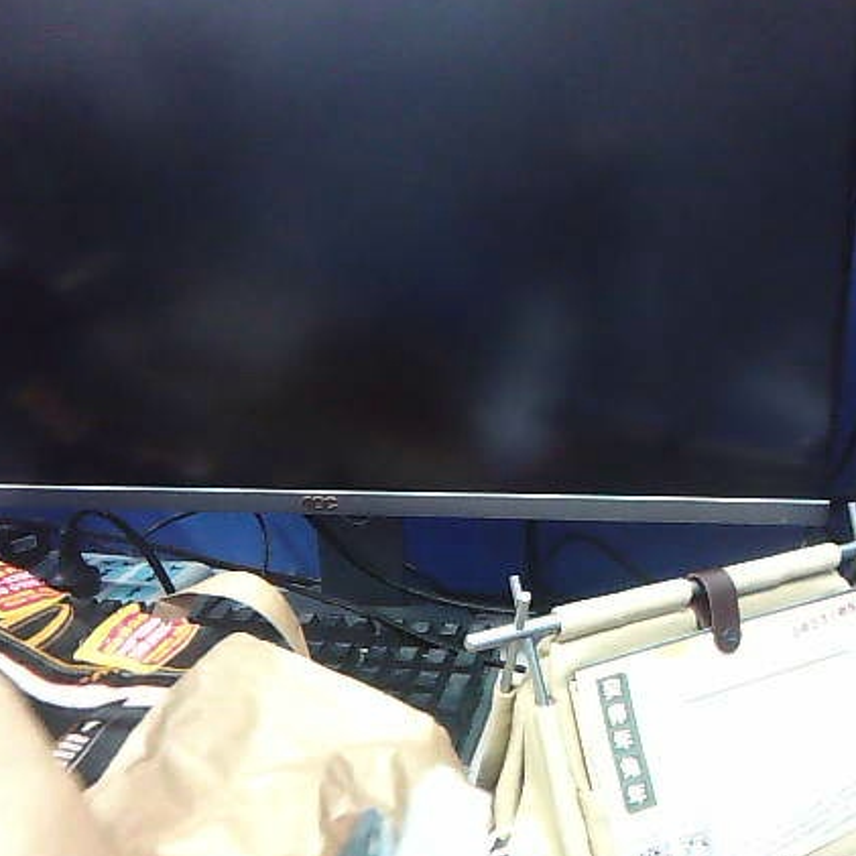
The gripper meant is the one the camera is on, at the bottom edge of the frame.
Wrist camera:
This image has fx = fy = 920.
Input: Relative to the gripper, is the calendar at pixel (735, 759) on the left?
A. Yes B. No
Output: B.
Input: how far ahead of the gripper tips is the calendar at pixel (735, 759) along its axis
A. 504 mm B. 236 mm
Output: B.
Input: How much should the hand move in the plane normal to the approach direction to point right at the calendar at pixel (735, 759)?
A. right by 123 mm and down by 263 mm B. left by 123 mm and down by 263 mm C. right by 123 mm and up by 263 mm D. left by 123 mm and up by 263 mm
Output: A.
